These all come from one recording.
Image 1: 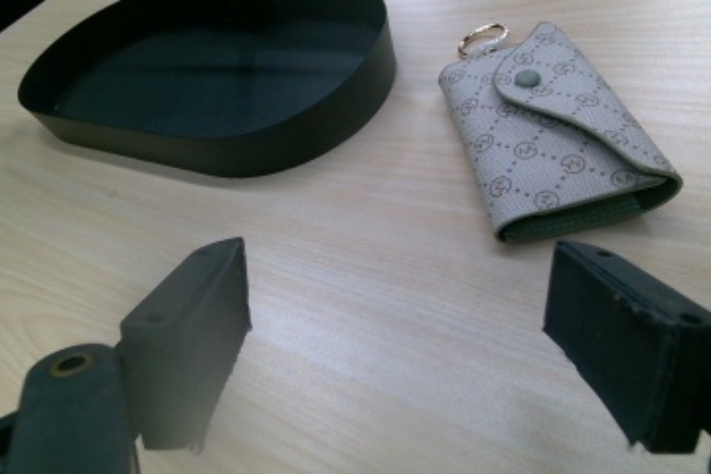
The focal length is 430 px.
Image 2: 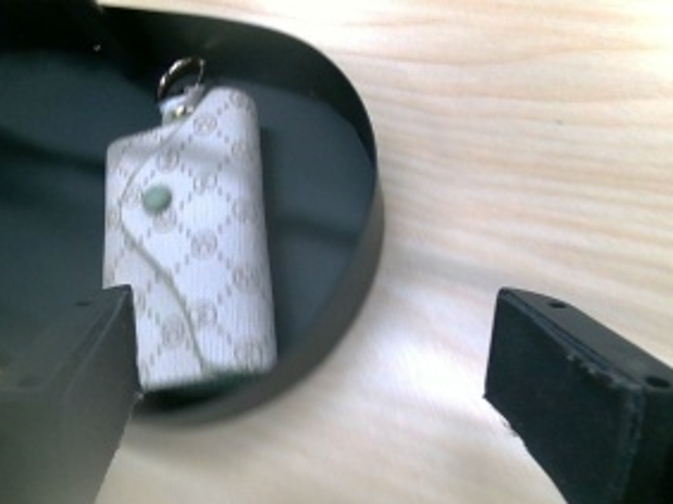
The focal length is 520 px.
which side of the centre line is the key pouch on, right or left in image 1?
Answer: right
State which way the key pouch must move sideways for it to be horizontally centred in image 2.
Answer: right
